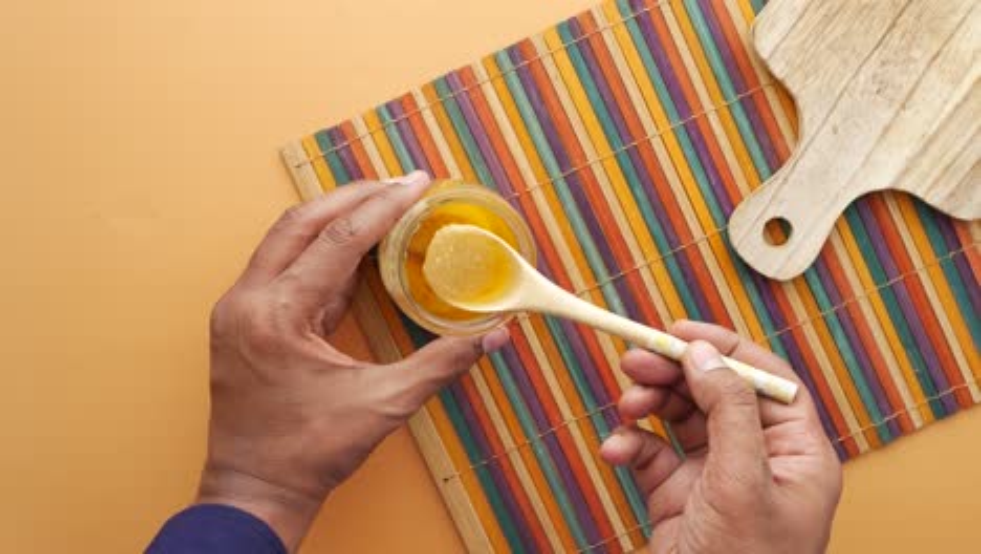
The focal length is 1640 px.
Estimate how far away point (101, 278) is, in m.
0.73
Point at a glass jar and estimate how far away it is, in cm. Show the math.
Position in the image: (418, 240)
Opposite edges: (409, 317), (485, 187)
Size in the image = sqrt((485 - 409)^2 + (317 - 187)^2) = 151 px
Physical size: about 6.3 cm
Depth = focal length * physical size / size in the image = 1640 * 6.3 / 151 = 68.4 cm
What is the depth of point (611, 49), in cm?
72.2
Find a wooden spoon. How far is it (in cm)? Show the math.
Position in the image: (525, 288)
Opposite edges: (428, 250), (793, 393)
Size in the image = sqrt((793 - 428)^2 + (393 - 250)^2) = 392 px
Physical size: about 16.0 cm
Depth = focal length * physical size / size in the image = 1640 * 16.0 / 392 = 66.9 cm
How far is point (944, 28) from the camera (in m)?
0.71
